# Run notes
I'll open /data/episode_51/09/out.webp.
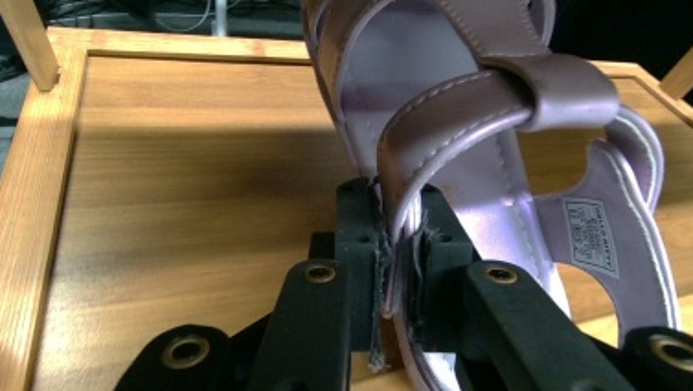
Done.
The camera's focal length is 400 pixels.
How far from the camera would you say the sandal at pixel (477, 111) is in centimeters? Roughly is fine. 7
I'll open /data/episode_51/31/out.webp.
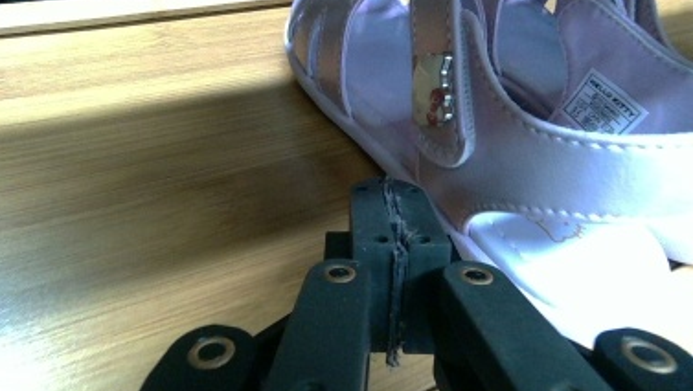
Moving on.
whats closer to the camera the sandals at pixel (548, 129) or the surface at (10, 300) sandals at pixel (548, 129)
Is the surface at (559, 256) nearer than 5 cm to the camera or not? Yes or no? no
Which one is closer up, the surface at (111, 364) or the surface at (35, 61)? surface at (111, 364)
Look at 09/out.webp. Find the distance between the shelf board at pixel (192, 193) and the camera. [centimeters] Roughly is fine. 17
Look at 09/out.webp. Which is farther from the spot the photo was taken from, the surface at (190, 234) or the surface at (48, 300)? surface at (190, 234)
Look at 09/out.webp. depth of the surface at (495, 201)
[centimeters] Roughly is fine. 15
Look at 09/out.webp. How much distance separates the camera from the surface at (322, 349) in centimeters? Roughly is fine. 5
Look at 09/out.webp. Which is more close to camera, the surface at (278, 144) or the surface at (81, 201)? surface at (81, 201)
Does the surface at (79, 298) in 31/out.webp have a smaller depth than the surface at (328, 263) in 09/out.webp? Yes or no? no
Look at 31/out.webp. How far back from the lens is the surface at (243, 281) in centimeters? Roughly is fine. 11
